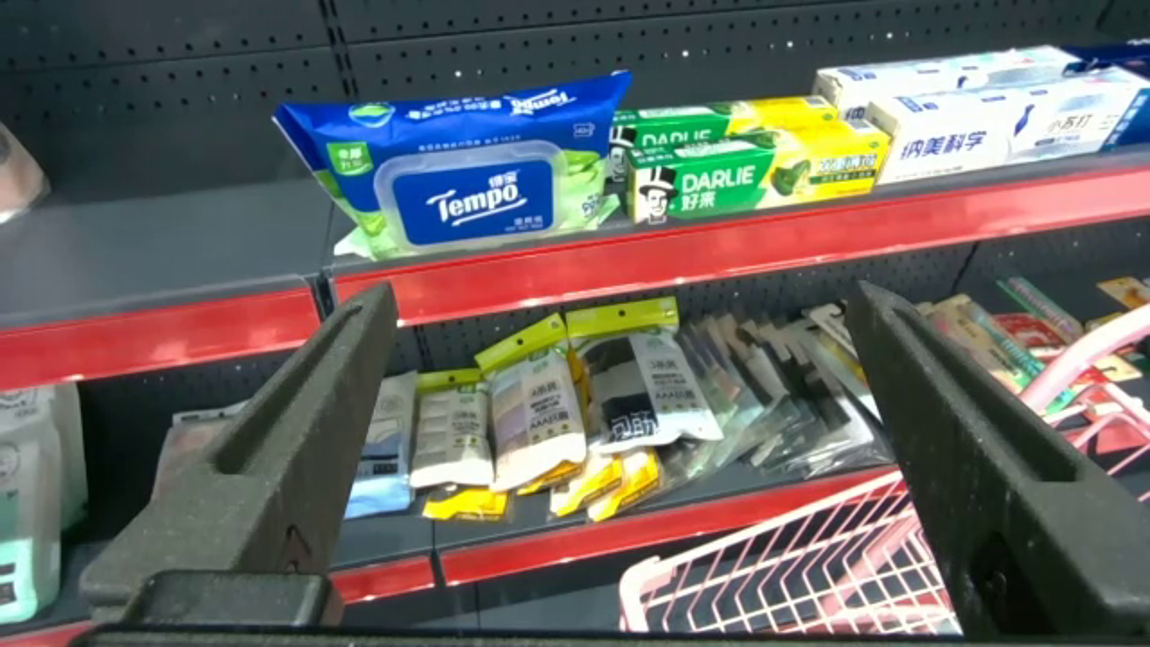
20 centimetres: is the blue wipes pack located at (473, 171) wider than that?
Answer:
no
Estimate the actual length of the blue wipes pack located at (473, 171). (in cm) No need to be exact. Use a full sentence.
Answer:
The maximum extent of the blue wipes pack located at (473, 171) is roughly 18 centimetres.
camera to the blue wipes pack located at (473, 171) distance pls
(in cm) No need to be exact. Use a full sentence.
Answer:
The camera sees the blue wipes pack located at (473, 171) at a depth of 37 centimetres.
